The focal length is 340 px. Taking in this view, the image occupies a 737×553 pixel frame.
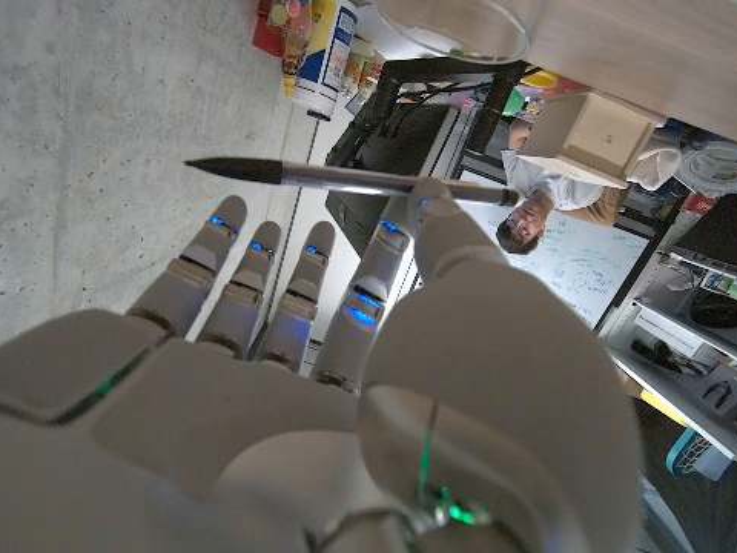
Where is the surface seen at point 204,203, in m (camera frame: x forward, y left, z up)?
(0.849, 0.427, 0.175)

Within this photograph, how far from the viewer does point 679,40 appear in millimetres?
359

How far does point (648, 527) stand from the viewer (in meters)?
2.209

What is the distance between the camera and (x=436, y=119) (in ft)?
2.426

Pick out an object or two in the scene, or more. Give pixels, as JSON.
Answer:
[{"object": "pen", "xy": [309, 175]}]

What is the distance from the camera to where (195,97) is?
0.655 metres

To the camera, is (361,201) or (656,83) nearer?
(656,83)

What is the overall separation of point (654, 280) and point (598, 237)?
0.480 m

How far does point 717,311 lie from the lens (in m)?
2.064

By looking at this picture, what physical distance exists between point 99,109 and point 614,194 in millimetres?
1776

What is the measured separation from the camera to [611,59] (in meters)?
0.436

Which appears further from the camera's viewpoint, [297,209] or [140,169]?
[297,209]

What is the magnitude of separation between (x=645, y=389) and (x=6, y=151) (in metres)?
2.619

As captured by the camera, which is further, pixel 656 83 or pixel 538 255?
pixel 538 255

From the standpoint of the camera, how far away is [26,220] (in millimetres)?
364

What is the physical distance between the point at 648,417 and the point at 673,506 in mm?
432

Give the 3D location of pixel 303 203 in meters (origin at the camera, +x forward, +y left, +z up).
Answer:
(2.384, 0.471, 0.476)

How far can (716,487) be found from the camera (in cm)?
183.0
